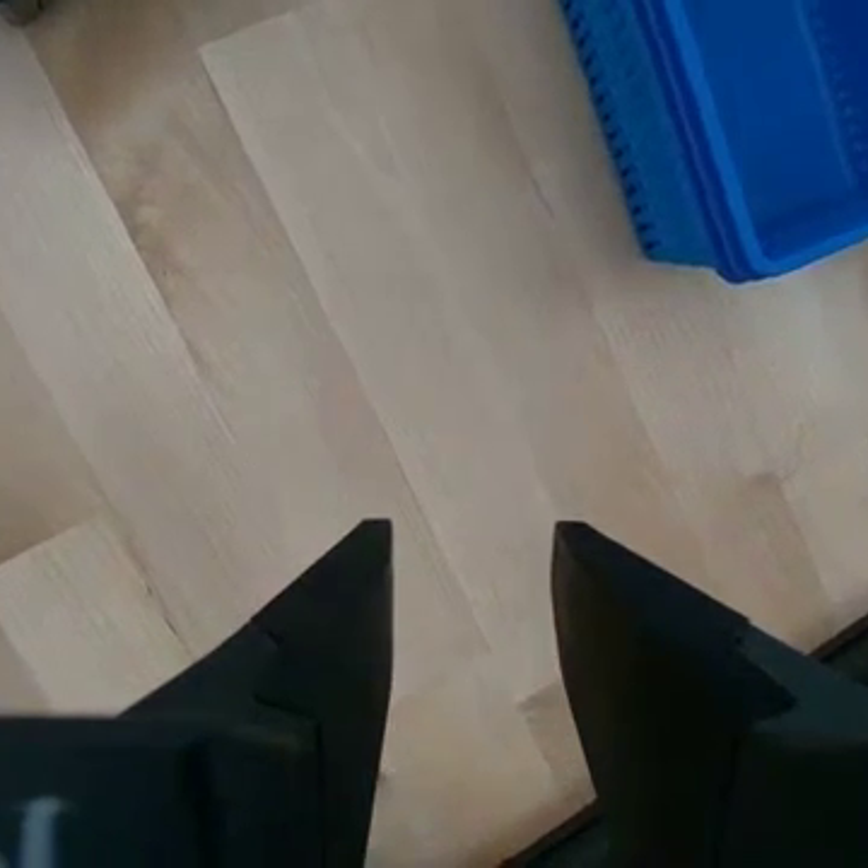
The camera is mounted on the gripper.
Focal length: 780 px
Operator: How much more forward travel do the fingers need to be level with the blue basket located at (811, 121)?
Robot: roughly 227 mm
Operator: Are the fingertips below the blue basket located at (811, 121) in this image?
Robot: yes
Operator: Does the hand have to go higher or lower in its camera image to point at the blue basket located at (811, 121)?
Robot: up
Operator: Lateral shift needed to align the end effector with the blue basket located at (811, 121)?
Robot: right: 151 mm
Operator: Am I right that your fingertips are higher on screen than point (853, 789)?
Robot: yes
